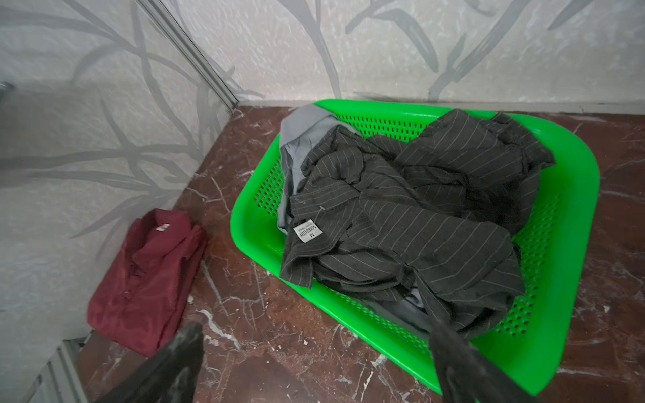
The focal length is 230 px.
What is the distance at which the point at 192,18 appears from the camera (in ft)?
1.74

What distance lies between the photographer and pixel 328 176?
13.70 inches

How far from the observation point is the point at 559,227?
0.20 m

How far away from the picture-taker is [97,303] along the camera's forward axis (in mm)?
508

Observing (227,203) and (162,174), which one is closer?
(227,203)

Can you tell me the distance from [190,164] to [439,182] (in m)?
0.68

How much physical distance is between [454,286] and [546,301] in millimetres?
62

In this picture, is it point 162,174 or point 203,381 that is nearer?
point 203,381

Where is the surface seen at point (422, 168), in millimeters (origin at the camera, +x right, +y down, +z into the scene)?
(153, -46, 319)

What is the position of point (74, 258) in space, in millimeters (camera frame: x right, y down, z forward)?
(-559, 120, 528)

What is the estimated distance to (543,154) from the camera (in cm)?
22.9

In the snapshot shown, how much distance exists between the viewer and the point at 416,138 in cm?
31.2

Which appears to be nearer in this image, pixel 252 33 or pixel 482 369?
pixel 482 369

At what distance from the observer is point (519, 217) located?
24.0cm

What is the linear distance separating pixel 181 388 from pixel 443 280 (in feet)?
0.68

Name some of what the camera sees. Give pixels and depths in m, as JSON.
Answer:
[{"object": "maroon shirt", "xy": [147, 278], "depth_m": 0.473}, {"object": "pale grey garment", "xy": [300, 129], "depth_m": 0.367}, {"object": "charcoal pinstriped shirt", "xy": [419, 209], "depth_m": 0.238}, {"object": "green basket", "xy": [576, 244], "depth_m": 0.183}]

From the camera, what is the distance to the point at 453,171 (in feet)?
0.99

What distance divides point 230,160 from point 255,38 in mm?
268
